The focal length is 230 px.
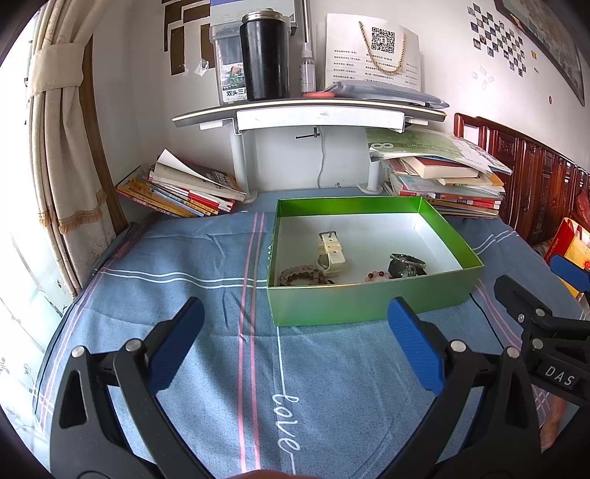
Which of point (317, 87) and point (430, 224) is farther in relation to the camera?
point (317, 87)

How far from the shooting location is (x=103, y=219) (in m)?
0.352

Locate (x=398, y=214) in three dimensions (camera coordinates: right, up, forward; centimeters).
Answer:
(19.9, 3.6, 40.1)

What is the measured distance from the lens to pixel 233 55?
1.030 ft

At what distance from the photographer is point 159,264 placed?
364 mm

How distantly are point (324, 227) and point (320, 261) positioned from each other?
0.301ft

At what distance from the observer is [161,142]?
0.527 metres

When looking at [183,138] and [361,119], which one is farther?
[183,138]

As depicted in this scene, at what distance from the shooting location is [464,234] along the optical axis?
376mm

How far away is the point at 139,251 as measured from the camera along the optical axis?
402 mm

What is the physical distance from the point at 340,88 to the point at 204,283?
15.08 inches

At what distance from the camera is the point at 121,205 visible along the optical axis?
1.476 ft

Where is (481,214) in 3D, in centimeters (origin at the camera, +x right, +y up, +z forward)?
(46.7, 4.7, 42.4)

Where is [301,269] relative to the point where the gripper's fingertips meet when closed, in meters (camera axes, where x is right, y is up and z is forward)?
(0.010, -0.019, 0.203)

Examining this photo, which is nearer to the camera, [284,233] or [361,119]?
[361,119]

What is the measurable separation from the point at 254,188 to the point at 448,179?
50.5 centimetres

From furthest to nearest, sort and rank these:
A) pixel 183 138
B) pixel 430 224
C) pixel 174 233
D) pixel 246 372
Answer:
pixel 183 138
pixel 174 233
pixel 430 224
pixel 246 372

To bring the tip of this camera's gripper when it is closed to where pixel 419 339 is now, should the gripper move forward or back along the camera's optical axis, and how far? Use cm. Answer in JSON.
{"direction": "back", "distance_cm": 5.6}

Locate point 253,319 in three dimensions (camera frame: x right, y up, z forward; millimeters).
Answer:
(-52, -110, 272)

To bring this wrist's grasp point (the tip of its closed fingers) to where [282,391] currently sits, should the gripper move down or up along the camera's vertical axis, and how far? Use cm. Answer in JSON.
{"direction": "down", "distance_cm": 12.7}

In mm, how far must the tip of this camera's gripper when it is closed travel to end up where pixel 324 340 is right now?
148

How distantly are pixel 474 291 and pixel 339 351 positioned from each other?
236 millimetres

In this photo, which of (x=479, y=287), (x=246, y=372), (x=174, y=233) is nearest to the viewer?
(x=246, y=372)

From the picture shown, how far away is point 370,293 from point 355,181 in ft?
1.590

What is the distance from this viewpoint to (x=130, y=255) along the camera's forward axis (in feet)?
1.270

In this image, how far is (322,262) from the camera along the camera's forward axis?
336mm

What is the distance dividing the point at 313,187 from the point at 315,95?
33.0 centimetres
